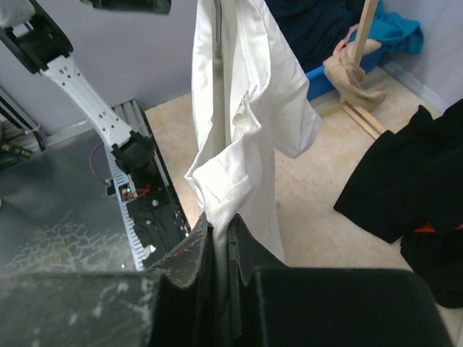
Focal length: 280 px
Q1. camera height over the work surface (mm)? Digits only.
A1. 586

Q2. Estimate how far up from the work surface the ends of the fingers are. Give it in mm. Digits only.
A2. 451

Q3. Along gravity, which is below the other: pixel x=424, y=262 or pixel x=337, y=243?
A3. pixel x=337, y=243

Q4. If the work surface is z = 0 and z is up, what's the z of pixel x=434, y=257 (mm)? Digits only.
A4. 33

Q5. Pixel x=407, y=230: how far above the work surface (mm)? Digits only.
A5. 38

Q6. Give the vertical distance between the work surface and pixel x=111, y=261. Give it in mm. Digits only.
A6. 0

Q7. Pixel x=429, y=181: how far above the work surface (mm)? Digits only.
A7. 312

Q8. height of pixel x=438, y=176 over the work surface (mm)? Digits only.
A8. 321

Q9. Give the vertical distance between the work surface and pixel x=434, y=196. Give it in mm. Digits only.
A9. 282

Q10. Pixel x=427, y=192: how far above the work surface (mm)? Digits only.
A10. 289

